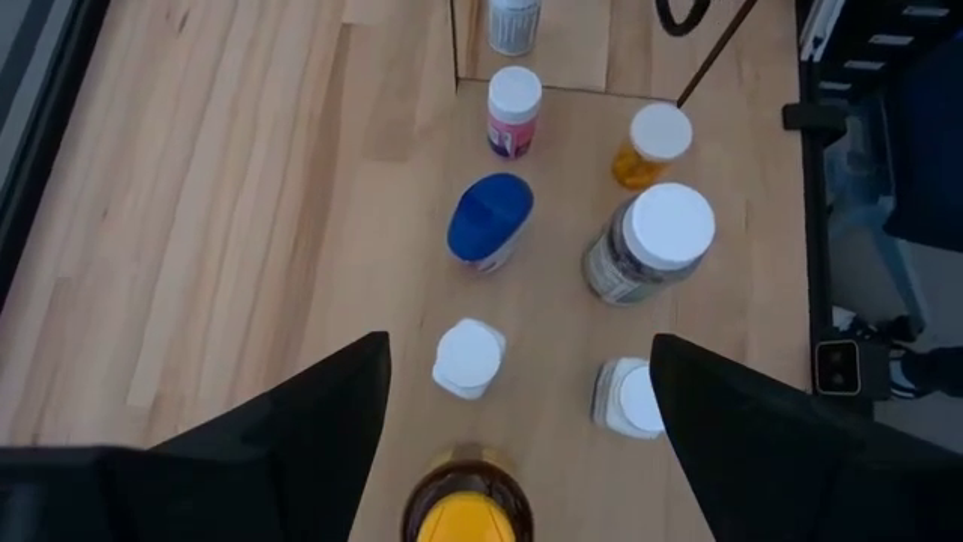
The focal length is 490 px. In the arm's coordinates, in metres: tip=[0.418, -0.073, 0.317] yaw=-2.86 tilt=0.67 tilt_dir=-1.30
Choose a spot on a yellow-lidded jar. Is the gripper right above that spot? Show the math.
Yellow-lidded jar: pixel (470, 512)
Spot straight below the gripper: (496, 416)
Error right in the picture ≈ -0.017 m
Error up in the picture ≈ -0.050 m
Picture right, in the arm's axes = (cos(yaw), sin(yaw)) = (cos(-2.86), sin(-2.86)) = (-0.961, -0.278)
Picture up, in the arm's axes = (-sin(yaw), cos(yaw)) = (0.278, -0.961)
Move = error right · picture right + error up · picture up = -0.017 · (-0.961, -0.278) + (-0.050) · (0.278, -0.961) = (0.002, 0.053) m
New position = tip + move = (0.418, -0.073) + (0.002, 0.053) = (0.420, -0.020) m
Length of the move = √(0.002² + 0.053²) = 0.053 m
Lined up (within 0.02 m)? 0.053 ≥ 0.02, so no
